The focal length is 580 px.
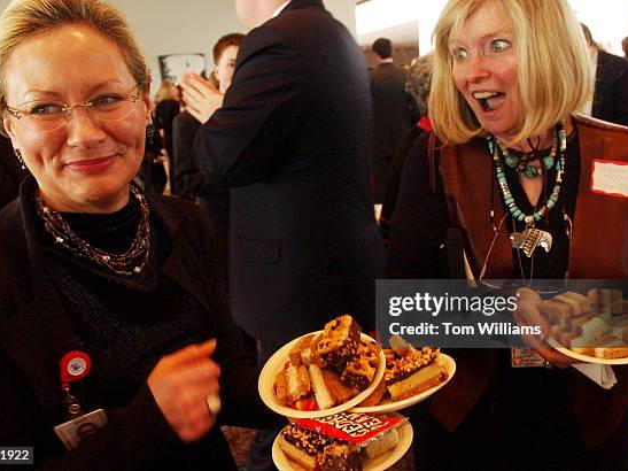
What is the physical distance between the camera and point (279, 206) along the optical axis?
5.21 ft

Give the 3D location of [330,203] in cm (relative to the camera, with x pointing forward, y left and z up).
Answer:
(162, -5, 9)

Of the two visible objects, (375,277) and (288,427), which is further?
(375,277)

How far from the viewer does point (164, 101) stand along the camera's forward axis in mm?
3491

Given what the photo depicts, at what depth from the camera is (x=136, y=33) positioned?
87cm

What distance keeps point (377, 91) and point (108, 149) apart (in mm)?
2902

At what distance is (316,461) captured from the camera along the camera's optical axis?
0.78m

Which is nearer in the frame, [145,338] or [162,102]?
[145,338]

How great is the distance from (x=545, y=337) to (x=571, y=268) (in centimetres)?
16

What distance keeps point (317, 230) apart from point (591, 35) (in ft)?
2.74

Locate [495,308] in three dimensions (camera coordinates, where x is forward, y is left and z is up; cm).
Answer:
(94, -30, -12)

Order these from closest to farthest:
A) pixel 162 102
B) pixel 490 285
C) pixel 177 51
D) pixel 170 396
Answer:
pixel 170 396 < pixel 490 285 < pixel 177 51 < pixel 162 102

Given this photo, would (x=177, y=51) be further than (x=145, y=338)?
Yes

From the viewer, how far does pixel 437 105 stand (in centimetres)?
116

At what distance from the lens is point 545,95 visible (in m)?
1.01

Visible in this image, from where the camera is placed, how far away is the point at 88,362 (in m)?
0.74

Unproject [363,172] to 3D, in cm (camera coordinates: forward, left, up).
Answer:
(170, -15, 18)

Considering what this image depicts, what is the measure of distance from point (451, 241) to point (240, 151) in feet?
2.14

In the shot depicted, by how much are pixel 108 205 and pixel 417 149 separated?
0.60m

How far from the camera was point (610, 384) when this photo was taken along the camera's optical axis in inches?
37.1

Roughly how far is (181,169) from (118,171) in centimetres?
146

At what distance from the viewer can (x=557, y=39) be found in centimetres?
100

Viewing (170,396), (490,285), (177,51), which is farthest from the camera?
(177,51)
